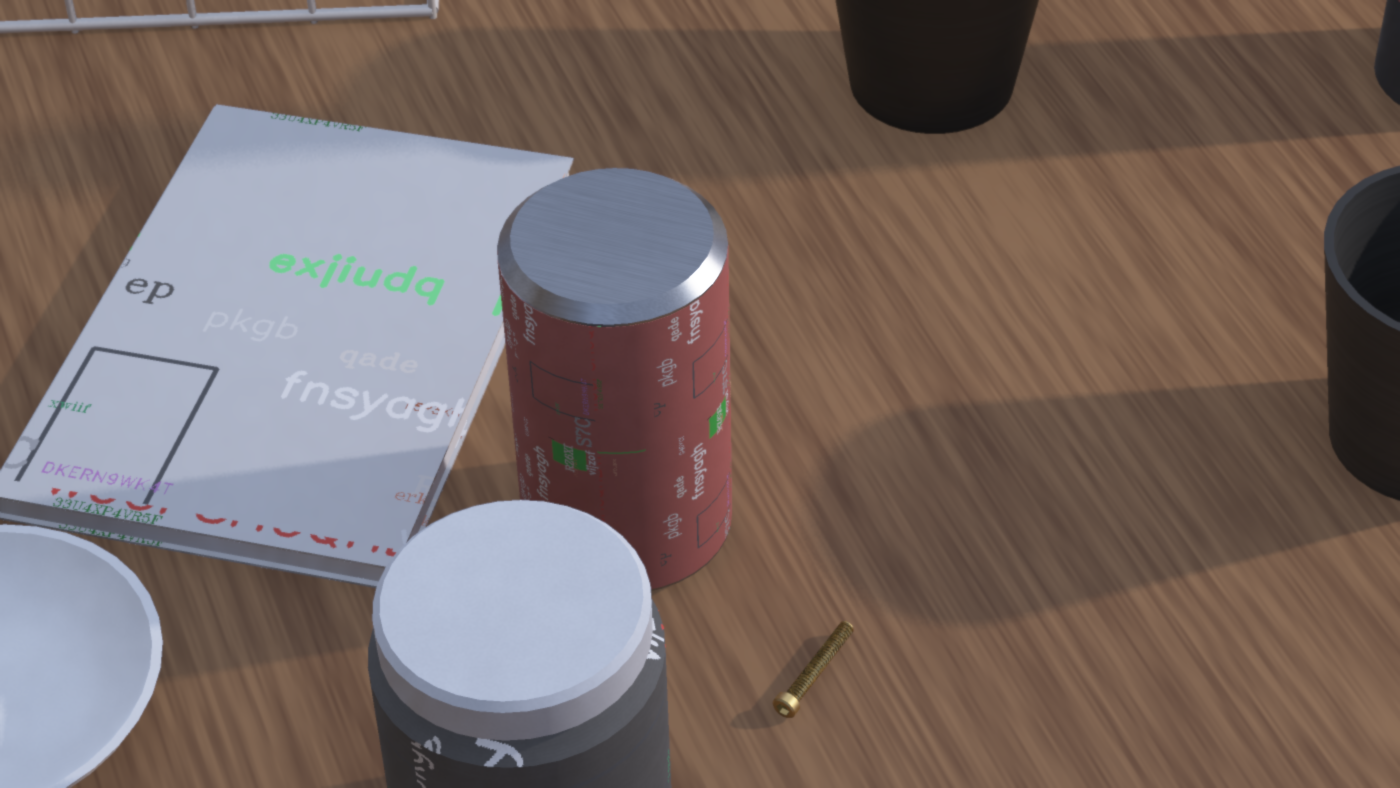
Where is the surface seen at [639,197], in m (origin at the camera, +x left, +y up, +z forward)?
(0.017, 0.057, 0.798)

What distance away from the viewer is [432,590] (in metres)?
0.706

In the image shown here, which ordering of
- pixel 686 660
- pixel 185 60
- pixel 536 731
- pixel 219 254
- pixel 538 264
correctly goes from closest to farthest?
1. pixel 536 731
2. pixel 538 264
3. pixel 686 660
4. pixel 219 254
5. pixel 185 60

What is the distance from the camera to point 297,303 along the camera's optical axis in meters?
0.931

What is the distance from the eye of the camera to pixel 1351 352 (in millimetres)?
840

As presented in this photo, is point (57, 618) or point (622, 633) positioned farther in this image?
point (57, 618)

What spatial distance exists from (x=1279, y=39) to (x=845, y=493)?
287 mm

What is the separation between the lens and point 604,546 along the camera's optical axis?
2.349 ft

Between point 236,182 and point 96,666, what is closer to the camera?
point 96,666

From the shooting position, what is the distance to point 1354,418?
2.825 feet

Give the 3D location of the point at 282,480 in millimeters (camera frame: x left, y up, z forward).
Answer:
(132, -27, 874)

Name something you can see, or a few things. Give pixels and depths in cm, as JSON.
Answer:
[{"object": "jar", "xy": [519, 655], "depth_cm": 69.1}, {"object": "bolt", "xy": [811, 672], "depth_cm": 82.2}]

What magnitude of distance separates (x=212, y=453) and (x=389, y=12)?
242 mm

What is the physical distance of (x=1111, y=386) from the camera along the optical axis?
2.994 ft

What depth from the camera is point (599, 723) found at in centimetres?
69.6

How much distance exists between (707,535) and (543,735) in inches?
6.60

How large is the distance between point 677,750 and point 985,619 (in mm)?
105

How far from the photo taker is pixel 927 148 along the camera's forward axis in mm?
1000
